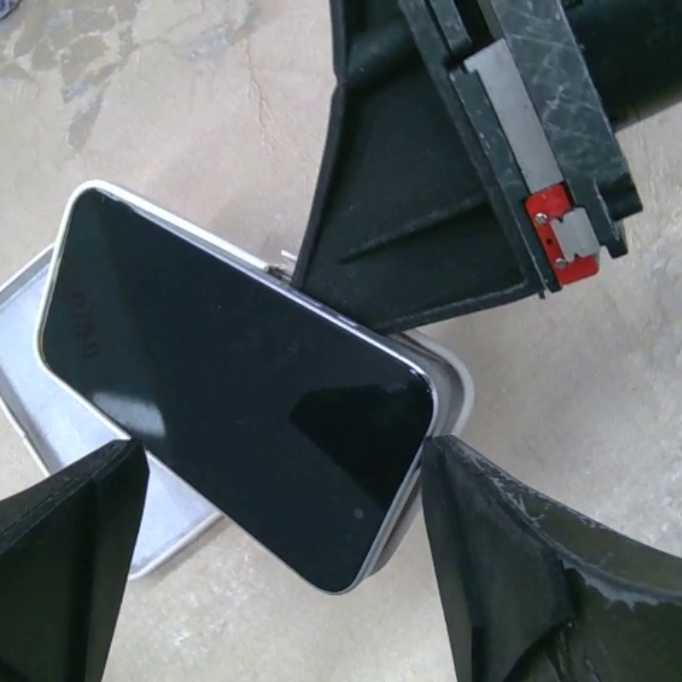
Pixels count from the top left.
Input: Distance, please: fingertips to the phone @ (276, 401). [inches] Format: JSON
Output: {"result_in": 1.0}
